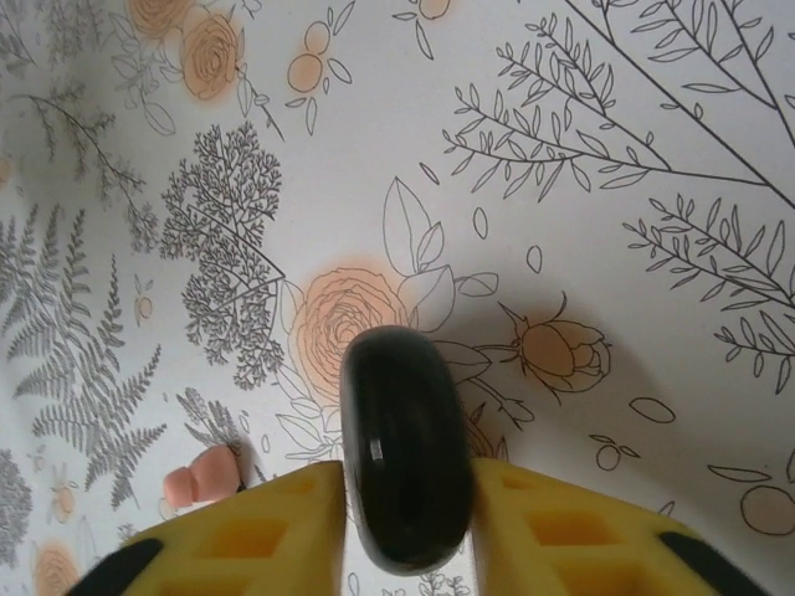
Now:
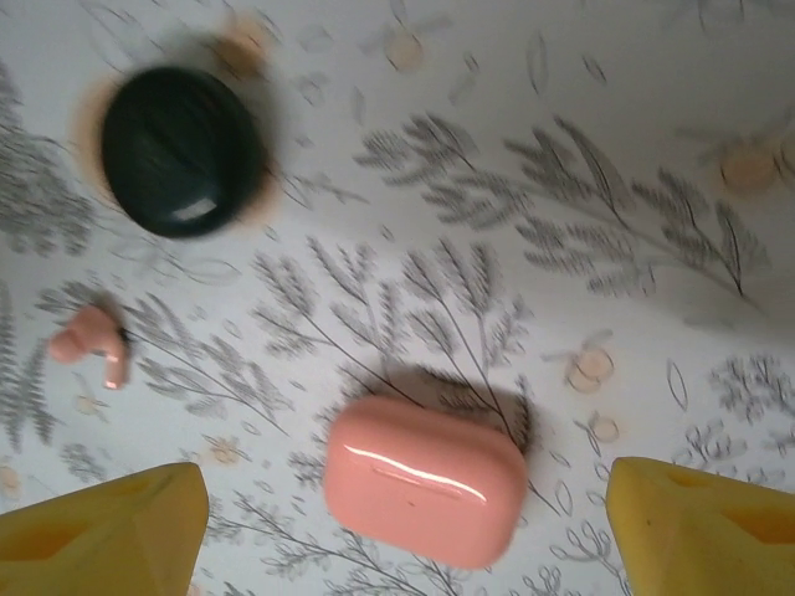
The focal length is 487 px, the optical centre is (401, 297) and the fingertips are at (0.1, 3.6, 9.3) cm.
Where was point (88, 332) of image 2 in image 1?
[210, 484]
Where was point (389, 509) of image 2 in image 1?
out of view
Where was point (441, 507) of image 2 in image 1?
out of view
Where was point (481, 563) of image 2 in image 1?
out of view
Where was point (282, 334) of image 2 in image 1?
out of view
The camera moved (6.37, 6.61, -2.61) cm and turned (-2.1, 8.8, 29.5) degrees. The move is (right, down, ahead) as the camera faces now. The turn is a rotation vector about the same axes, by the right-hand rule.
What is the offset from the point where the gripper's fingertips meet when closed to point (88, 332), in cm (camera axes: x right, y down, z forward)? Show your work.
In image 1: (210, 484)
Lens distortion: small
Corrected for the turn = (210, 484) rotated by (2.1, -8.8, -29.5) degrees = (247, 566)
Parallax in y = 566 - 332 = 234 px
Pixels from centre = 566 - 297 = 269 px
Depth = (focal length · move down - pixels from centre · move ahead) / parallax = (487 · 6.61 - 269 · (-2.61)) / 234 = (3219.07 - (-702.09)) / 234 = 3921.16 / 234 = 16.8 cm
Right of the camera = (x - centre x) · depth / focal length = (88 - 401) · 16.8 / 487 = -10.8 cm
Down from the camera = (y - centre y) · depth / focal length = (332 - 297) · 16.8 / 487 = 1.2 cm
Offset = (right, down, depth) - fingertips = (-10.8, 1.2, 16.8) - (0.1, 3.6, 9.3) = (-10.9, -2.4, 7.5) cm
Would the fingertips close on that exact spot? no
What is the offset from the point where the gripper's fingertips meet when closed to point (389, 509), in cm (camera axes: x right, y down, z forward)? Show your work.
In image 1: out of view, so can't triangulate
Depth ≈ 13.9 cm
Right of the camera = (x - centre x) · depth / focal length = (389 - 401) · 13.9 / 487 = -0.3 cm
Down from the camera = (y - centre y) · depth / focal length = (509 - 297) · 13.9 / 487 = 6.1 cm
Offset = (right, down, depth) - fingertips = (-0.3, 6.1, 13.9) - (0.1, 3.6, 9.3) = (-0.4, 2.5, 4.6) cm
Would the fingertips close on that exact spot? no
